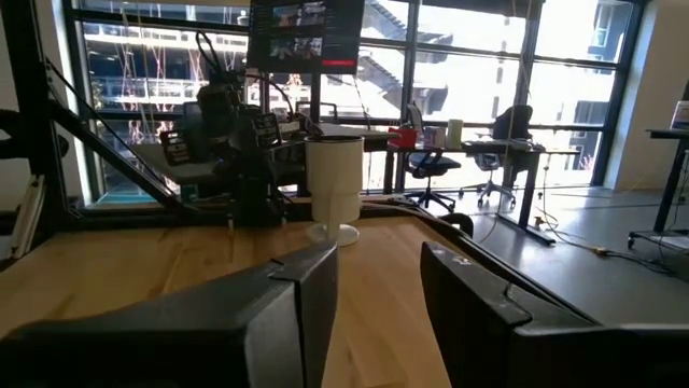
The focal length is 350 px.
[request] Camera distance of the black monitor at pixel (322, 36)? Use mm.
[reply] The camera is 1160 millimeters from the black monitor at pixel (322, 36).
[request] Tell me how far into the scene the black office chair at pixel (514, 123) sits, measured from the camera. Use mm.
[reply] I'd say 3099 millimeters.
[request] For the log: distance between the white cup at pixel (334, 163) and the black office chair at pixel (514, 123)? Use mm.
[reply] Estimated: 2964 millimeters.
